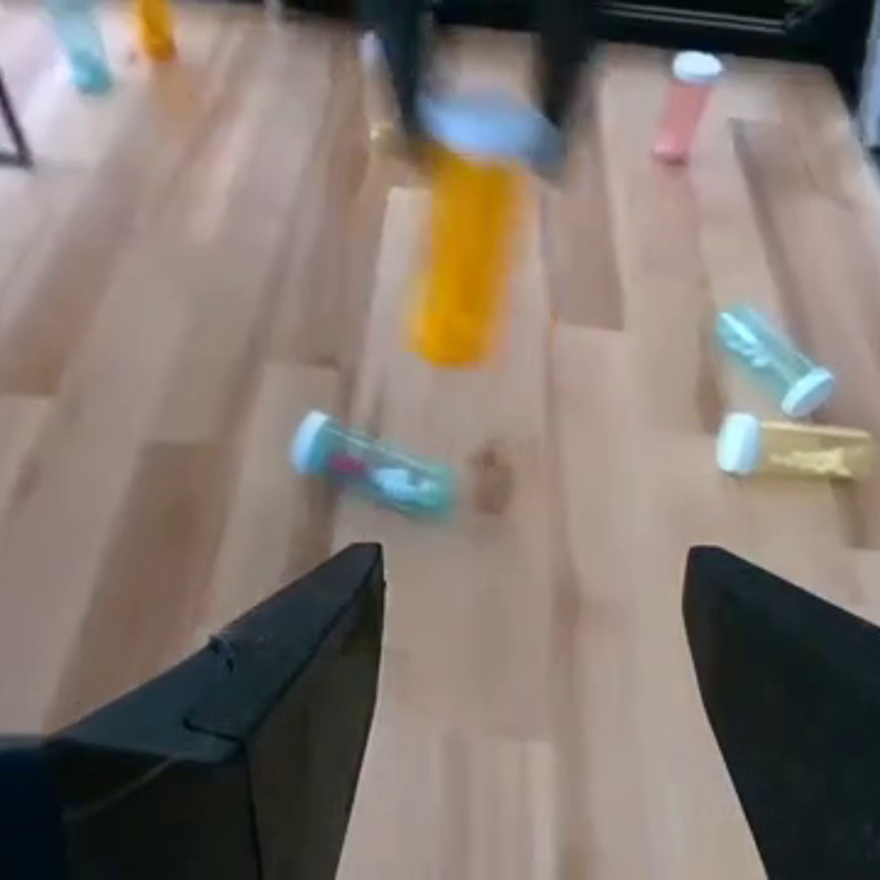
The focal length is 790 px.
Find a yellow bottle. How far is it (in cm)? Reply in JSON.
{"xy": [485, 130], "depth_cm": 18.5}
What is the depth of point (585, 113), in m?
0.524
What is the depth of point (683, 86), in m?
0.463
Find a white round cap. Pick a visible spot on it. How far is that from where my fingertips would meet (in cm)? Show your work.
Where the fingertips would meet: pixel (550, 585), depth ~ 11.0 cm
White round cap: pixel (810, 389), depth ~ 36.4 cm
Forward = object depth - fingertip depth = 36.4 - 11.0 = 25.4 cm
Right of the fingertips ~ 14.4 cm
Down from the fingertips ~ -4.5 cm
Total distance = sqrt(forward**2 + right**2 + down**2) = sqrt(25.4**2 + 14.4**2 + (-4.5)**2) = 29.5 cm
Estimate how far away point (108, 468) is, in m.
0.329
